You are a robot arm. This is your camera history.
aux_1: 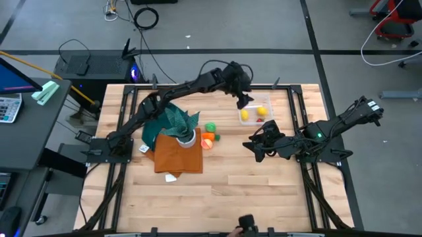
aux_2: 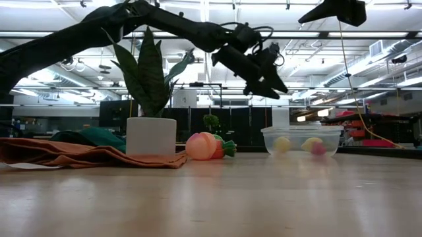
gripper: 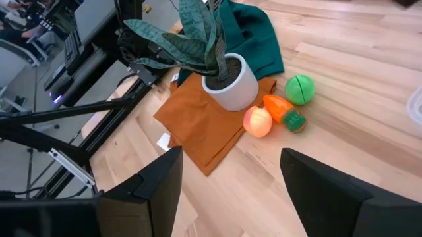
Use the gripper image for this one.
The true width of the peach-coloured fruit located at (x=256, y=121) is 5.0 cm.
